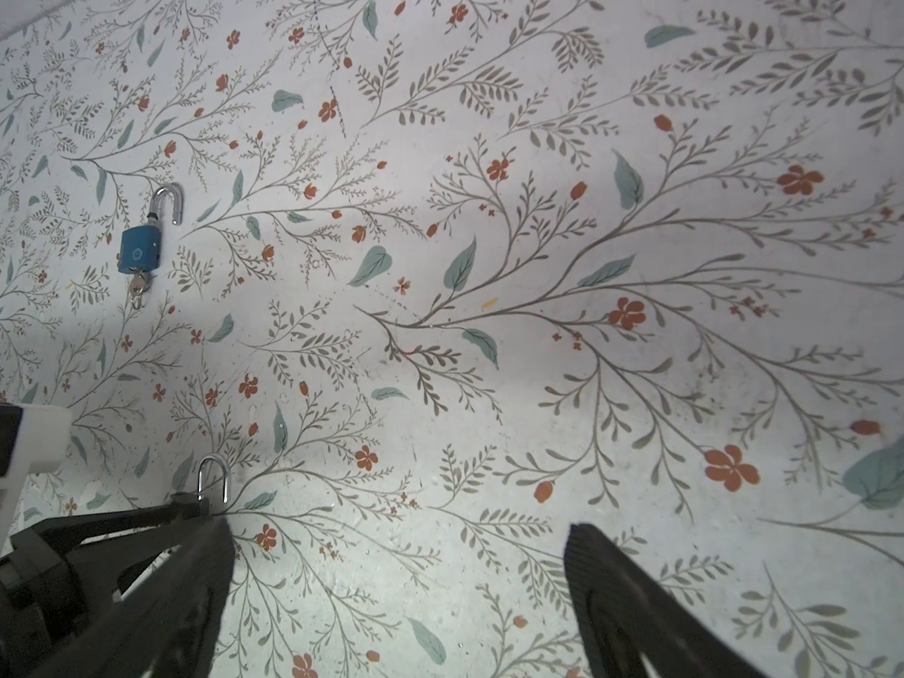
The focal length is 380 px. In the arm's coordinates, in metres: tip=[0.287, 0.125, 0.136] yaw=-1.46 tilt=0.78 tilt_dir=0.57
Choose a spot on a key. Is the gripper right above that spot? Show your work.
Key: at (137, 290)
Going straight down, the gripper lands at: (487, 476)
Error right in the picture: about -0.300 m
Error up in the picture: about 0.134 m
Picture right, in the arm's axes = (cos(yaw), sin(yaw)) = (cos(-1.46), sin(-1.46)) = (0.111, -0.994)
Picture up, in the arm's axes = (-sin(yaw), cos(yaw)) = (0.994, 0.111)
Move = error right * picture right + error up * picture up = -0.300 * (0.111, -0.994) + 0.134 * (0.994, 0.111) = (0.100, 0.313) m
Target = tip + move = (0.287, 0.125) + (0.100, 0.313) = (0.387, 0.438) m
Length of the move = sqrt(0.100^2 + 0.313^2) = 0.329 m
Lined up (within 0.02 m)? 0.329 >= 0.02, so no
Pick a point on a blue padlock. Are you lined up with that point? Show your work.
Blue padlock: at (139, 249)
Going straight down, the gripper lands at: (487, 476)
Error right in the picture: about -0.284 m
Error up in the picture: about 0.163 m
Picture right, in the arm's axes = (cos(yaw), sin(yaw)) = (cos(-1.46), sin(-1.46)) = (0.111, -0.994)
Picture up, in the arm's axes = (-sin(yaw), cos(yaw)) = (0.994, 0.111)
Move = error right * picture right + error up * picture up = -0.284 * (0.111, -0.994) + 0.163 * (0.994, 0.111) = (0.130, 0.300) m
Target = tip + move = (0.287, 0.125) + (0.130, 0.300) = (0.417, 0.425) m
Length of the move = sqrt(0.130^2 + 0.300^2) = 0.327 m
Lined up (within 0.02 m)? 0.327 >= 0.02, so no
